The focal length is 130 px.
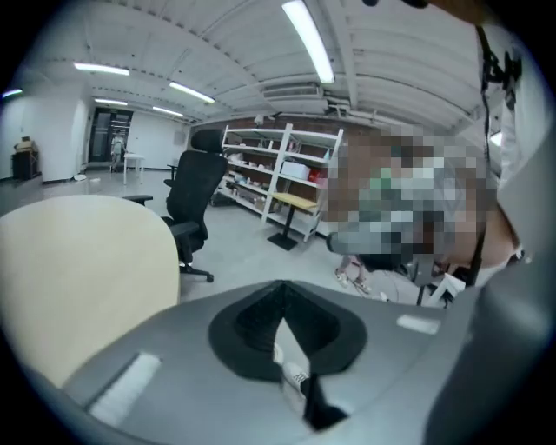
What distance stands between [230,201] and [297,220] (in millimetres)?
1710

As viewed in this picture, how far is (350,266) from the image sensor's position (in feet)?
5.713

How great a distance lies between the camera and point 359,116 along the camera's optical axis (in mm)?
1685

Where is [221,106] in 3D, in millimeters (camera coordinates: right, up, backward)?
(-1777, 3469, -3190)

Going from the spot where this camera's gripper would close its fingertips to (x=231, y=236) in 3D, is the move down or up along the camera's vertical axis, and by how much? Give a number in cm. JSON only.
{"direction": "down", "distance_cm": 22.3}

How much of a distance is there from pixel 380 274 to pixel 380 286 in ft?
1.230

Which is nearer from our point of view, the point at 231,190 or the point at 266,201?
the point at 266,201

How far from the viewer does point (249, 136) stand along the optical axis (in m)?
2.964

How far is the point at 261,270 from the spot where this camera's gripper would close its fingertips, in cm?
127.5

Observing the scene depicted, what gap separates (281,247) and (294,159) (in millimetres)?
1781

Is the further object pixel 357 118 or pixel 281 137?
pixel 281 137

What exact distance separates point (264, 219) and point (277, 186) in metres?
0.901

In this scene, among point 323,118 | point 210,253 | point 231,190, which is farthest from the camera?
point 231,190

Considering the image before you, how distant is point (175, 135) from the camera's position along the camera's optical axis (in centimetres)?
437.5

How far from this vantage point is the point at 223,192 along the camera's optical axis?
326.4cm

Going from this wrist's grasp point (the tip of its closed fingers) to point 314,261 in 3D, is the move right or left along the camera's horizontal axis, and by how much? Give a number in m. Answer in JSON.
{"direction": "right", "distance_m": 0.492}

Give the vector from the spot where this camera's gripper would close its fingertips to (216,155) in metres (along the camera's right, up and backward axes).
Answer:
(-0.419, 0.463, -0.665)

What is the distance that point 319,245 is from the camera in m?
2.216

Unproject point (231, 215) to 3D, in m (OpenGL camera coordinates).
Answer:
(-0.890, 0.013, -2.388)

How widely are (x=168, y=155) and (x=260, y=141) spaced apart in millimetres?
4776

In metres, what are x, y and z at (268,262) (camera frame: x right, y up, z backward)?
(-0.110, -0.520, -1.443)

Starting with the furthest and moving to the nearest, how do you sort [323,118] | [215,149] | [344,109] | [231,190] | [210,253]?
1. [231,190]
2. [323,118]
3. [344,109]
4. [210,253]
5. [215,149]

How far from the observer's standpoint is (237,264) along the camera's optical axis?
125.3 centimetres

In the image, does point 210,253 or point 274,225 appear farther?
point 274,225

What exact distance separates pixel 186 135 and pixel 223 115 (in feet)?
8.620

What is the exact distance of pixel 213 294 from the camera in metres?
0.851

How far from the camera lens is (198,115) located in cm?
393.9
